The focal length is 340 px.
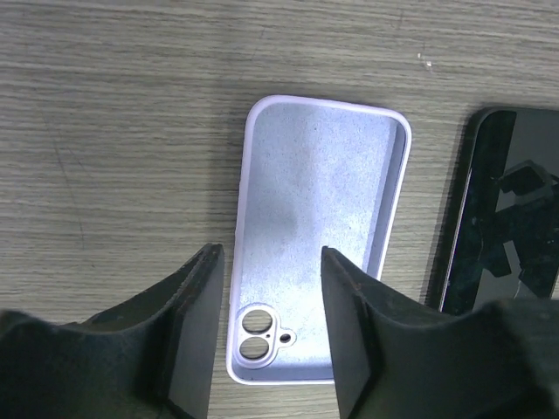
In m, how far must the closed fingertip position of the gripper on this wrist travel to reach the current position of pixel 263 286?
0.038

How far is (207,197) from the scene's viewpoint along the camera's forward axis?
0.165 metres

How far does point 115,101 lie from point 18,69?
39mm

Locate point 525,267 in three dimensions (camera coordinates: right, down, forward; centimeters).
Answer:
(13.8, 3.2, 19.1)

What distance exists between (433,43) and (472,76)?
0.026 metres

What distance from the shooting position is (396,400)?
6.5 centimetres

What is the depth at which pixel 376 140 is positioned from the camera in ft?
0.537

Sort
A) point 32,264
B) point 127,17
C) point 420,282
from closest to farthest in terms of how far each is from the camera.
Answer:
point 127,17
point 32,264
point 420,282

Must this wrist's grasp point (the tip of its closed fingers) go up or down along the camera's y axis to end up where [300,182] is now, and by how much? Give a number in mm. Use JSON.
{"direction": "up", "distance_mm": 32}

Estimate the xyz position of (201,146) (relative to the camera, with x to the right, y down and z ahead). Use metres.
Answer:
(-0.036, -0.030, 0.158)

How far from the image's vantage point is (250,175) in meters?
0.162

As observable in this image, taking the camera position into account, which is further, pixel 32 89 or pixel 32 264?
pixel 32 264

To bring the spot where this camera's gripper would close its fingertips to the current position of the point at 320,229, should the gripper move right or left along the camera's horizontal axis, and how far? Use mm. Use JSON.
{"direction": "right", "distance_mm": 24}

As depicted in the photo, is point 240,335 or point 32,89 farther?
point 240,335

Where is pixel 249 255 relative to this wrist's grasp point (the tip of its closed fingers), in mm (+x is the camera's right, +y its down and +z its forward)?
(-12, 4, 25)

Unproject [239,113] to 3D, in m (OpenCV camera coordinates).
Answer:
(-0.018, -0.044, 0.155)

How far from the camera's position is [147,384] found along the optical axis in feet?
0.201

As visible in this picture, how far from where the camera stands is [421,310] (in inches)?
3.13

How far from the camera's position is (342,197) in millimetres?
170

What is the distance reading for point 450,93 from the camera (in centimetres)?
16.4

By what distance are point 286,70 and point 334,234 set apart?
0.082 meters

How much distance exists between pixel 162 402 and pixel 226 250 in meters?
0.104

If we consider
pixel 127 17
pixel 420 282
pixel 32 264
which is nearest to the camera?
pixel 127 17

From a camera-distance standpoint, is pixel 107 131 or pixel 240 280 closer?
pixel 107 131

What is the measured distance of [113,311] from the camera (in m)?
0.078

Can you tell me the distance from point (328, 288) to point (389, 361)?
6.7 cm

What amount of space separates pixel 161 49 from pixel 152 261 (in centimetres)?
9.8
